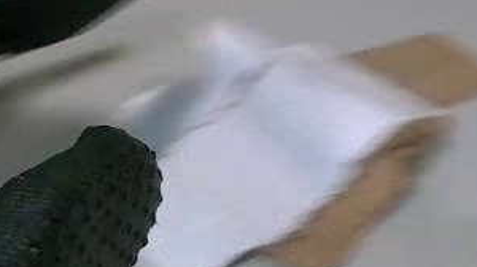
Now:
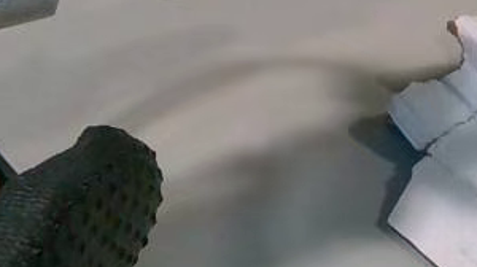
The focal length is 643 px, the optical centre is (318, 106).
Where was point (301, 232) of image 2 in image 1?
hidden
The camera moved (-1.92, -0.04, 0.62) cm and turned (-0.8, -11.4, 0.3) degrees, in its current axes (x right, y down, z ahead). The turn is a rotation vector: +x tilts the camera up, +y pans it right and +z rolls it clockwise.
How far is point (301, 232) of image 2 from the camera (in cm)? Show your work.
In image 1: hidden, so can't triangulate
Estimated depth ≈ 22.2 cm
